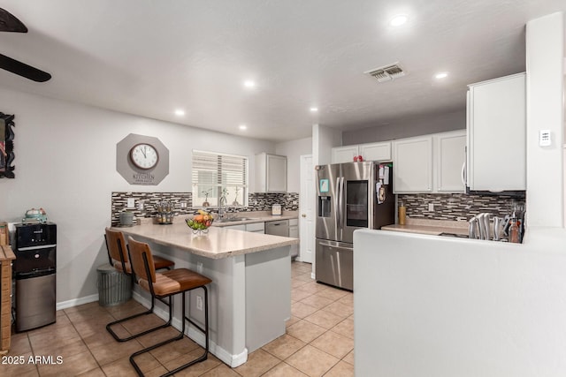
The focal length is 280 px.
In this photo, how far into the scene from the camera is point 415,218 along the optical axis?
4141 millimetres

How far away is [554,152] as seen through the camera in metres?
1.70

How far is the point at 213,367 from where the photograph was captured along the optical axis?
217cm

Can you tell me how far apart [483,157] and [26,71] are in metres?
3.34

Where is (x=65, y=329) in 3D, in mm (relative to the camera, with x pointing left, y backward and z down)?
(2178, -2799, 1414)

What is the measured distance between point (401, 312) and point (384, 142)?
3551 millimetres

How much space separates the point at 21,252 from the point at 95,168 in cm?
122

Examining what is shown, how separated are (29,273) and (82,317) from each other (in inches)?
28.0

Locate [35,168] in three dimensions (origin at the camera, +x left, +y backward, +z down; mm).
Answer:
(2777, -3146, -228)

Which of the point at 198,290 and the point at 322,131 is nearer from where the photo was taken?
the point at 198,290

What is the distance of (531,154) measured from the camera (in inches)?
69.8

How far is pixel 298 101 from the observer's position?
133 inches

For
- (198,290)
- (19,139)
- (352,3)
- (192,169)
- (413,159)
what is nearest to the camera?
(352,3)

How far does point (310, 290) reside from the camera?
400cm

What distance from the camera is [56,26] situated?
72.7 inches

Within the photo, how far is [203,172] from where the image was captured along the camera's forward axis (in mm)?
4875

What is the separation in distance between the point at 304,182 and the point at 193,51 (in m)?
3.58

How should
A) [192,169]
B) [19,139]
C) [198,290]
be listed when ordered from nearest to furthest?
[198,290] < [19,139] < [192,169]

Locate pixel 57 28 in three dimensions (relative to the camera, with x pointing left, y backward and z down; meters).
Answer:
(1.51, -1.87, -1.07)

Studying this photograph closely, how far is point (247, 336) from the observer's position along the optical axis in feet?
7.71

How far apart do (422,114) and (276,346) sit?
3500mm

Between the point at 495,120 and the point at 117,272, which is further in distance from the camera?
the point at 117,272

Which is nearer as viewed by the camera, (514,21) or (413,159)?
(514,21)
